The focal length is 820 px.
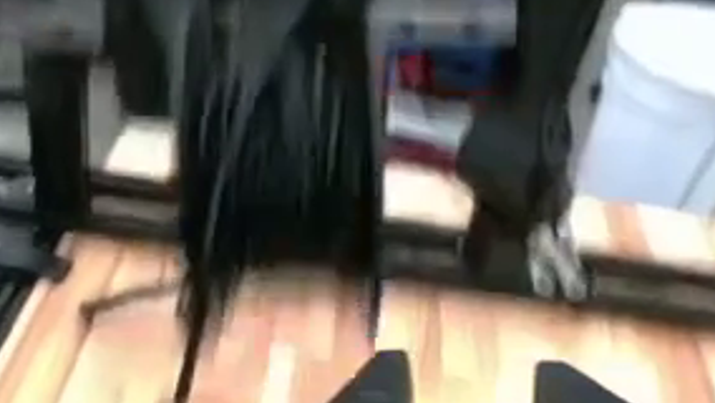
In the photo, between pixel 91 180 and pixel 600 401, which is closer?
pixel 600 401

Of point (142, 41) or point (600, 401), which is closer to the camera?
point (600, 401)

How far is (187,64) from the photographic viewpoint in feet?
0.619

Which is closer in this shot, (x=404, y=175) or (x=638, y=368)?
(x=638, y=368)

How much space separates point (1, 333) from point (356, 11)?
0.456m

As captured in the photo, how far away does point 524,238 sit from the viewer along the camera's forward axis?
67.7 centimetres

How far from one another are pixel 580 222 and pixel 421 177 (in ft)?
0.548

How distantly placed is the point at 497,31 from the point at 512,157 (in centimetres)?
38.6

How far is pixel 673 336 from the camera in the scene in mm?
693

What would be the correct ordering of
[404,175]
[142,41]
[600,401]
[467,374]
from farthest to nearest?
[404,175] → [467,374] → [142,41] → [600,401]

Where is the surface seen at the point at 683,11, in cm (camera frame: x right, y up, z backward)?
(76.0, 44.1, -188.4)

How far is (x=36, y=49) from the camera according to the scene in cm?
24.5

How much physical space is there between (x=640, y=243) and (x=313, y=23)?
2.180ft

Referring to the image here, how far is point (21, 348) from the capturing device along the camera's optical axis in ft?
1.873

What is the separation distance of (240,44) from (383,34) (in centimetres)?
5.9

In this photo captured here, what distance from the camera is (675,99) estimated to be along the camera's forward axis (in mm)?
1687

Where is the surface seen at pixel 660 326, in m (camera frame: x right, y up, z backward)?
(0.269, -0.110, -0.703)

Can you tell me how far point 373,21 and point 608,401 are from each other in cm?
16.7

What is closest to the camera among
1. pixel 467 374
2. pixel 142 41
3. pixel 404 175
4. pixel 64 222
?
pixel 142 41

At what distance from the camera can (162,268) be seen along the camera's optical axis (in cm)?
66.1

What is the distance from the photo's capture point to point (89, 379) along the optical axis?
559 mm

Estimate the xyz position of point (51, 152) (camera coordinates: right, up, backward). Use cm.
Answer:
(-23.0, 3.6, -63.1)

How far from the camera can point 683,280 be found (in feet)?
2.427
